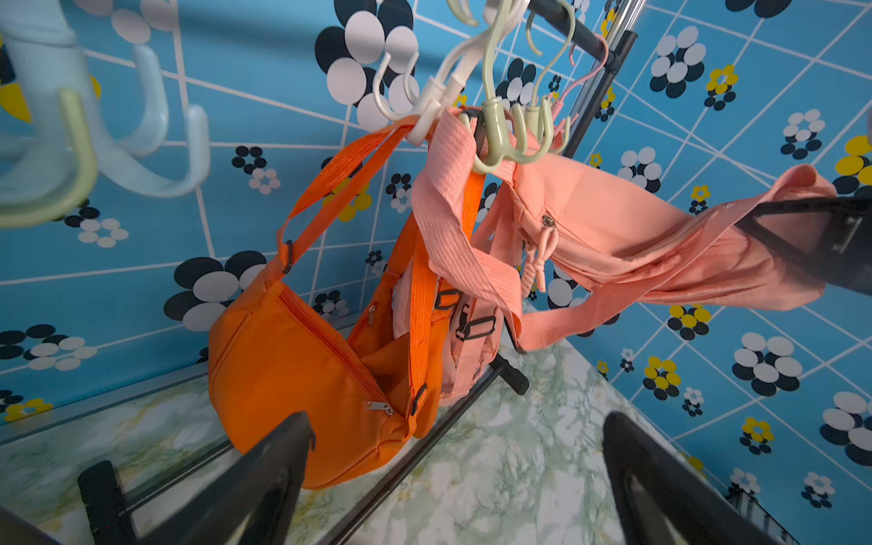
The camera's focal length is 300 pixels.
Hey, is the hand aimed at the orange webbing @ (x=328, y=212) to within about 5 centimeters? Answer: No
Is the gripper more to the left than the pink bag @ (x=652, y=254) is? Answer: Yes
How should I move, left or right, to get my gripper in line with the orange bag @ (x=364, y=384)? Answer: The orange bag @ (x=364, y=384) lies to the gripper's left.
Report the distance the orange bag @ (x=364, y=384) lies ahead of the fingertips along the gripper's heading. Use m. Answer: Ignoring sideways offset, the orange bag @ (x=364, y=384) is ahead of the fingertips along the approach axis by 0.180 meters.
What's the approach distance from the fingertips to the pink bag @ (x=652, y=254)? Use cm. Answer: Projected onto the approach axis, the distance from the fingertips to the pink bag @ (x=652, y=254) comes to 20.3 centimeters.
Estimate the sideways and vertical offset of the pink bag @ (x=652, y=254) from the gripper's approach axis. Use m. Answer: The sideways and vertical offset from the gripper's axis to the pink bag @ (x=652, y=254) is 0.196 meters right and 0.045 meters down.
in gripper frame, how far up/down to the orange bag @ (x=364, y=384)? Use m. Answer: The up/down offset of the orange bag @ (x=364, y=384) from the tool axis, in gripper coordinates, is 0.184 meters down.
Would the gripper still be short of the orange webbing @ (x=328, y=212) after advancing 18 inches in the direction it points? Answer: No
